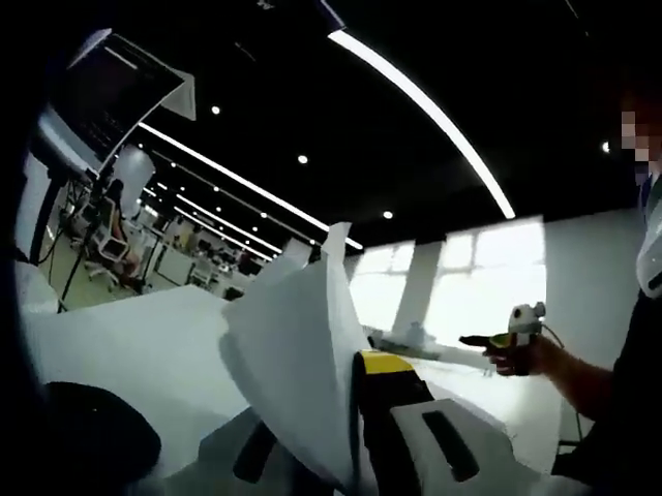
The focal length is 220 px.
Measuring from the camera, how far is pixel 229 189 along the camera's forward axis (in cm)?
485.2

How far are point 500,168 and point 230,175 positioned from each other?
14.709 ft

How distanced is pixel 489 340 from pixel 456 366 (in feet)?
4.96

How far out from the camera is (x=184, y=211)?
17.254 ft

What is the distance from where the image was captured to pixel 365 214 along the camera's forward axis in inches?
164.08

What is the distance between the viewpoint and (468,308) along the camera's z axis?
2.60m

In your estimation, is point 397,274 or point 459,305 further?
point 397,274

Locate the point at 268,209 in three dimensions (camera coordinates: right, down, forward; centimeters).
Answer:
(-211.1, -101.8, 530.1)

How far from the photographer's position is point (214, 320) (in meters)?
0.46

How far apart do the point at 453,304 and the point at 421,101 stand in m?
2.62

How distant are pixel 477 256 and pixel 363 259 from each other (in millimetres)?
2977

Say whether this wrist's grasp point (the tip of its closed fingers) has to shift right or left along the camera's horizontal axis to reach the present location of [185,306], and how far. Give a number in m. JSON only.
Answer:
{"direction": "left", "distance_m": 0.414}

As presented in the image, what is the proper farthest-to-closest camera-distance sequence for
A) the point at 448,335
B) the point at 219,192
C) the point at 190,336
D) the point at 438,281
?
the point at 219,192 > the point at 438,281 > the point at 448,335 > the point at 190,336

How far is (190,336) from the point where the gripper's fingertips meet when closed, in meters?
0.32

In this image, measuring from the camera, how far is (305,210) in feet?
15.54

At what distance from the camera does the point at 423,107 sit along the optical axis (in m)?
1.48

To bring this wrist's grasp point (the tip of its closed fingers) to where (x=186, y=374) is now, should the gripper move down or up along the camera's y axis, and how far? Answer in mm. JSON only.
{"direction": "down", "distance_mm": 86}

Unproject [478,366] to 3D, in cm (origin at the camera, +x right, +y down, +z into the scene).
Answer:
(156.3, 143.6, 203.6)

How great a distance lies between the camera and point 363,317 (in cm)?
426.1

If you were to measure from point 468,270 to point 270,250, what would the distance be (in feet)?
18.51

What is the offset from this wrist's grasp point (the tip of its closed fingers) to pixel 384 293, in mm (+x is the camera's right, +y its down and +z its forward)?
(666, 832, 4029)

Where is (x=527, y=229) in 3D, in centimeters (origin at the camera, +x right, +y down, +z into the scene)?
(247.2, -26.2, 230.1)

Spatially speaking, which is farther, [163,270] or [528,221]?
[163,270]

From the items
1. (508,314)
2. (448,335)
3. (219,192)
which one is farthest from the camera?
(219,192)

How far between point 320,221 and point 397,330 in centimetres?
266.4

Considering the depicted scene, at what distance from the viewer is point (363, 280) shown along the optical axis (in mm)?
4938

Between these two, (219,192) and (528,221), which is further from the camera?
(219,192)
